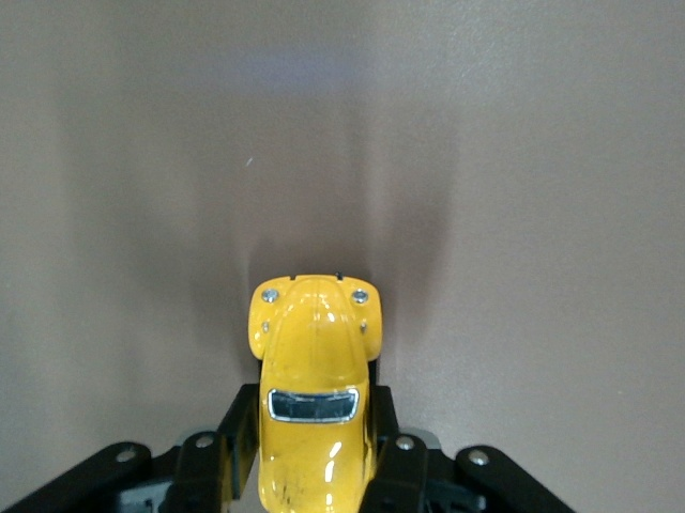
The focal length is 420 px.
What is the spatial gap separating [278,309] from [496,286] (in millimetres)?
79

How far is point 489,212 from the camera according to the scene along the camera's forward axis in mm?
146

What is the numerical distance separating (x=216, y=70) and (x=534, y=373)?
0.16 m

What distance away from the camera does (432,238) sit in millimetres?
149

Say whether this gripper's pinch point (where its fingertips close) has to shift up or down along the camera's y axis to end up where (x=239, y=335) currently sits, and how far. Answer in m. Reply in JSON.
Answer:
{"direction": "up", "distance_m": 0.030}

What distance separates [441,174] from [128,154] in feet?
0.36

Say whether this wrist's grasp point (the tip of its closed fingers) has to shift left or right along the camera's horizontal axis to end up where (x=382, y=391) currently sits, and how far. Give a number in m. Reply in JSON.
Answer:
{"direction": "right", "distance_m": 0.024}

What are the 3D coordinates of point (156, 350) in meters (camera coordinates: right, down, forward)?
(-0.075, 0.036, 0.163)

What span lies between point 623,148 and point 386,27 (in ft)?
0.29

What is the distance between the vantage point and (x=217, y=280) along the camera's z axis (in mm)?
156

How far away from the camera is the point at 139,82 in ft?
0.46

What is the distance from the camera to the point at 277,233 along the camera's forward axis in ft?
0.49

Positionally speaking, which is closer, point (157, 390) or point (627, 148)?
point (627, 148)

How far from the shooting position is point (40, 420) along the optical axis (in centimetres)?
17.3

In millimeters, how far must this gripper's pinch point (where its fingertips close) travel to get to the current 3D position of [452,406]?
53

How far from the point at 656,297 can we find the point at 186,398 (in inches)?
7.29

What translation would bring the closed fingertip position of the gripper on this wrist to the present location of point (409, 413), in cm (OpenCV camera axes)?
(3.7, 0.2, 0.2)

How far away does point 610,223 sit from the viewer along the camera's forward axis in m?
0.15

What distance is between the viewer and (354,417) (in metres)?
0.13

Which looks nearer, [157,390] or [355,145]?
[355,145]

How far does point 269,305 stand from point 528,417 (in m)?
0.11

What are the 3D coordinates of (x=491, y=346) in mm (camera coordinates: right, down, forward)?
(56, 34, 158)

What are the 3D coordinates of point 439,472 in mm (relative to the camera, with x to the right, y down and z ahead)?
(25, 57, 109)

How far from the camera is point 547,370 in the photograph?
15.9cm

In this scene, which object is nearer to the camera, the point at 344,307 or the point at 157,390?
the point at 344,307
